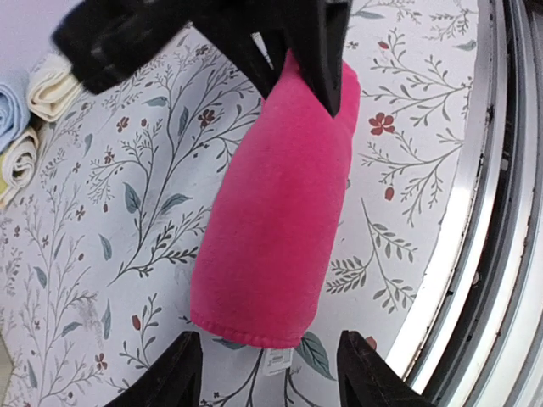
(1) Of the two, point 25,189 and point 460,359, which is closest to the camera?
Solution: Point 460,359.
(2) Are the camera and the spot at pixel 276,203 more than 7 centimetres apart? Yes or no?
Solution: Yes.
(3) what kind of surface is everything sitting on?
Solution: a pale cloth with a floral and leaf pattern
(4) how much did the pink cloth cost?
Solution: can't tell from the photo
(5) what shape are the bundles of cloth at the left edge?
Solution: rolled up, roughly cylindrical
